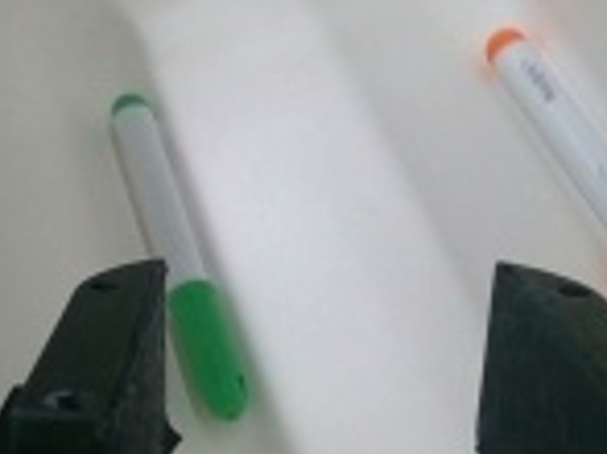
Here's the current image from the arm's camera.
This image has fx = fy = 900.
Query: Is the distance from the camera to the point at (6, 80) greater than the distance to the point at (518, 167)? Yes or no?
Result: No.
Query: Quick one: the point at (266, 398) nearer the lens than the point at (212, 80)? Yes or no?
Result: Yes.
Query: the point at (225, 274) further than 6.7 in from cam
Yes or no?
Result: Yes.
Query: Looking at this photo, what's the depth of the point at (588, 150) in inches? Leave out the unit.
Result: 11.3
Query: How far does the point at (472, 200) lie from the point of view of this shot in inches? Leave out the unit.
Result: 11.7
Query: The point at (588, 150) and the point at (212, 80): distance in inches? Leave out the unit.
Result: 5.5
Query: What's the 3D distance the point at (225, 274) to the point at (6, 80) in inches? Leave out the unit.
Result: 3.8
